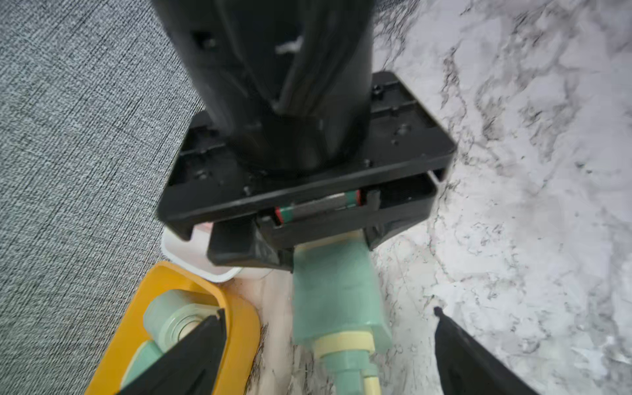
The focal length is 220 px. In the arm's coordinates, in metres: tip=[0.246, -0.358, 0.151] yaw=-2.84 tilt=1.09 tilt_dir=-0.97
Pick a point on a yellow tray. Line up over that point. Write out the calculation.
Yellow tray: pixel (165, 277)
Going straight down, the gripper lands at: (348, 328)
Gap right in the image ~ -0.361 m
Gap up in the image ~ 0.081 m
Image right, in the arm's axes = (cos(yaw), sin(yaw)) = (cos(-2.84), sin(-2.84)) = (-0.955, -0.297)
Image up, in the arm's axes = (-sin(yaw), cos(yaw)) = (0.297, -0.955)
Move = gap right * image right + gap up * image up = -0.361 * (-0.955, -0.297) + 0.081 * (0.297, -0.955) = (0.369, 0.030) m
Target = tip + move = (0.246, -0.358) + (0.369, 0.030) = (0.615, -0.328) m
Distance to move = sqrt(0.369**2 + 0.030**2) = 0.370 m
Lined up before moving (within 0.02 m)? 0.370 >= 0.02, so no
